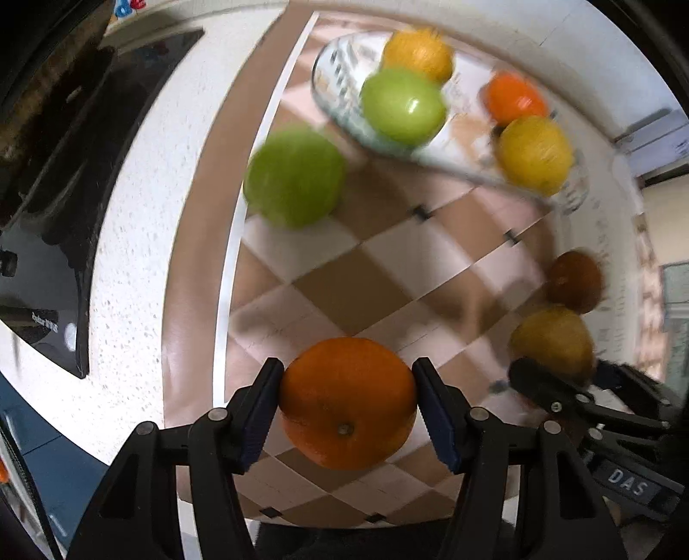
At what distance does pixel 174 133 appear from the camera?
161 millimetres

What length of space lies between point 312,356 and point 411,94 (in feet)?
0.507

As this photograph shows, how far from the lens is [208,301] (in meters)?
0.159

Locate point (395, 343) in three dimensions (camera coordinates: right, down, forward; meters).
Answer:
(0.033, 0.034, 0.170)

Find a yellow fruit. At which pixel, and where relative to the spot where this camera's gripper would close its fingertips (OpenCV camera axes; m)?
(533, 152), offset (0.126, -0.128, -0.006)

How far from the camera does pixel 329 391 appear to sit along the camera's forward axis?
9.5cm

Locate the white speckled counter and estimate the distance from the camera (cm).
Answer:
(129, 258), 15.3 cm

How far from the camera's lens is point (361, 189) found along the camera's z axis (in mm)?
173

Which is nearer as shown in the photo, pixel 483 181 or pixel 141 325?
pixel 141 325

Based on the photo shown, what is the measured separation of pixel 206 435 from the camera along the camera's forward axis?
0.063 meters

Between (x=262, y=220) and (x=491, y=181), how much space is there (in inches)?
7.02

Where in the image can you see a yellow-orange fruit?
(417, 54)

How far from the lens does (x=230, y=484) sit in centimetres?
5.1

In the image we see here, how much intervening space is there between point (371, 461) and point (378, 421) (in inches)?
0.88

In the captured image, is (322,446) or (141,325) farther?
(141,325)

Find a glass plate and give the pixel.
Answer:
(340, 86)

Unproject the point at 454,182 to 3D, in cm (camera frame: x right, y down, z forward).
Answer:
(8.5, -8.5, 18.1)

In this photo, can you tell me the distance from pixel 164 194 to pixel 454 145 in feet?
0.763

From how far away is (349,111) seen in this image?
0.542 feet

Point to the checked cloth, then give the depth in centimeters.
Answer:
[387, 258], 17.3 centimeters

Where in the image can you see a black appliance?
(64, 216)

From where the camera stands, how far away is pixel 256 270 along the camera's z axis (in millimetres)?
163

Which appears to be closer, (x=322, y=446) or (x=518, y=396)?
(x=322, y=446)
